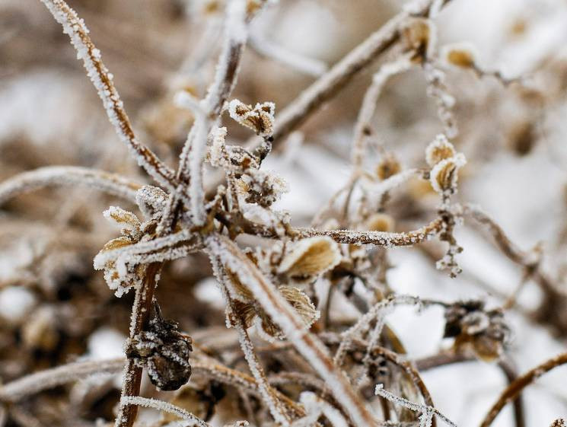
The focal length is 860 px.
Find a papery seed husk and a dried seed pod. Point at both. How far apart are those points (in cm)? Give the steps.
Papery seed husk: at (310, 257), depth ≈ 13.8 cm
Dried seed pod: at (163, 353), depth ≈ 14.9 cm
Difference in the image plane ≈ 3.1 cm
Depth difference = 14.9 − 13.8 = 1.1 cm
Total distance = √(difference in the image plane² + depth difference²) = √(3.1² + 1.1²) = 3.3 cm
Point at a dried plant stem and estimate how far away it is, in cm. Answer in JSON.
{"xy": [292, 326], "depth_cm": 13.0}
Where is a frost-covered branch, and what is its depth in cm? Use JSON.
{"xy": [249, 348], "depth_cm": 14.6}
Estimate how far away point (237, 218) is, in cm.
14.4
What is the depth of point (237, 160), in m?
0.145
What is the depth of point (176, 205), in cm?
14.2
